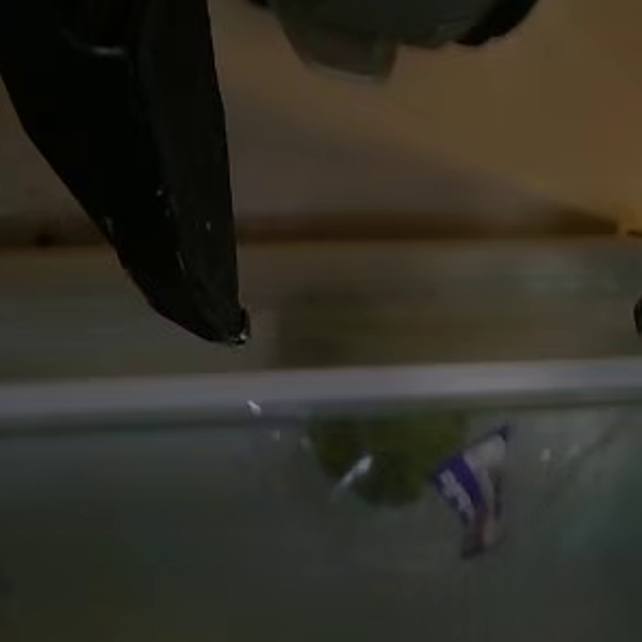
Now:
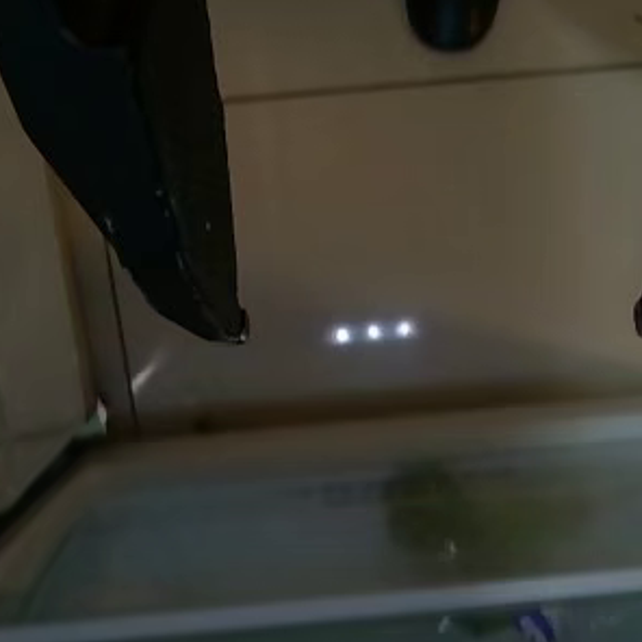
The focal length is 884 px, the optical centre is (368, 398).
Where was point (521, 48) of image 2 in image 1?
out of view
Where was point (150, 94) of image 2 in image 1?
on the gripper
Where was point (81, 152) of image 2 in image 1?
on the gripper
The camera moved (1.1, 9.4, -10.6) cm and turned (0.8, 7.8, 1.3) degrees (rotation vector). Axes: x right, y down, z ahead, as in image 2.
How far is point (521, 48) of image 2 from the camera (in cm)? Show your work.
Match in image 1: out of view, so can't triangulate
Depth by eye ≈ 69.5 cm
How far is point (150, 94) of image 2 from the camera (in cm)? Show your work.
Match in image 1: it moves with the camera, so can't triangulate
Depth by eye ≈ 7.2 cm
